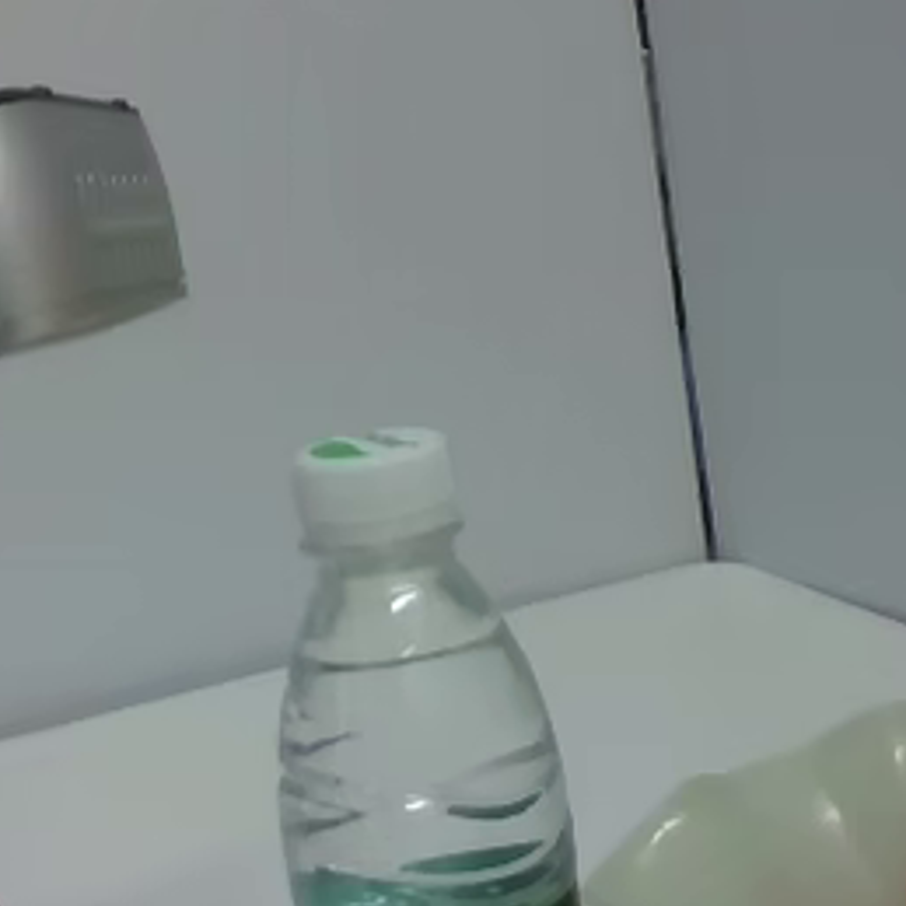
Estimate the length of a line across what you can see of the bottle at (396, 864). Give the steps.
Actual size ≈ 5.8 cm
Opposite edges: (293, 879), (573, 839)
Apparent size = √((573 − 293)² + (879 − 839)²) = 283 px
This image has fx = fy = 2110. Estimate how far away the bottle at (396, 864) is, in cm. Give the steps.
Distance = focal length × actual size / apparent size = 2110 × 5.8 / 283 = 43.2 cm
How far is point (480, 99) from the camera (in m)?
0.90
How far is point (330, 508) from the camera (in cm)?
41.4
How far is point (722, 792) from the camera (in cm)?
54.8
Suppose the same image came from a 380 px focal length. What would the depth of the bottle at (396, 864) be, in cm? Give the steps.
Distance = focal length × actual size / apparent size = 380 × 5.8 / 283 = 7.8 cm
